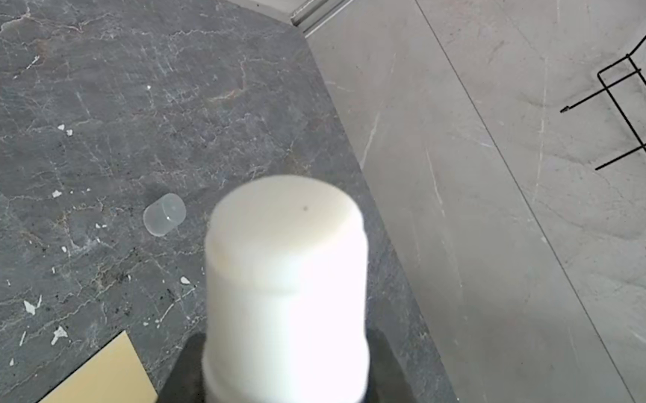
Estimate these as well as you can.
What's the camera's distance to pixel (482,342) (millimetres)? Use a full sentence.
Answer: Pixel (482,342) is at a depth of 758 mm.
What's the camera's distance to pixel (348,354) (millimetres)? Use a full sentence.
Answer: Pixel (348,354) is at a depth of 75 mm.
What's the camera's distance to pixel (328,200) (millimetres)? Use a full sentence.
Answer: Pixel (328,200) is at a depth of 75 mm.
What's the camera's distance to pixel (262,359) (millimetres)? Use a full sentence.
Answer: Pixel (262,359) is at a depth of 70 mm.
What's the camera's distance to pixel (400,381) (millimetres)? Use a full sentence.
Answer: Pixel (400,381) is at a depth of 90 mm.
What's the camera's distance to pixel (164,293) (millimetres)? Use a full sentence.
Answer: Pixel (164,293) is at a depth of 406 mm.
